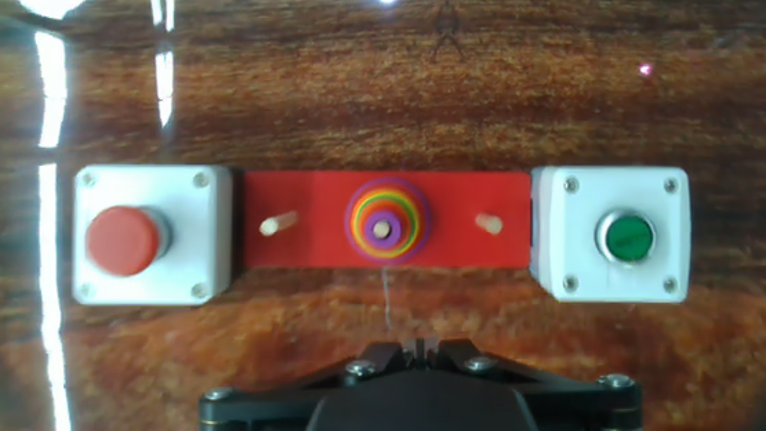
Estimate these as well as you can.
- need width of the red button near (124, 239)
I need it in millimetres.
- Width-wise, the red button near (124, 239) comes in at 33 millimeters.
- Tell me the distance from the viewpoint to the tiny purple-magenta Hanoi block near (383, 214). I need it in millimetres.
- The tiny purple-magenta Hanoi block near (383, 214) lies at roughly 331 millimeters from the camera.
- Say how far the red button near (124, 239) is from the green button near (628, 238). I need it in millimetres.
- A string stretched from the red button near (124, 239) to the green button near (628, 238) would measure 246 millimeters.
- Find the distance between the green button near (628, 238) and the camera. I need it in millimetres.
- The estimated depth of the green button near (628, 238) from the camera is 317 millimeters.
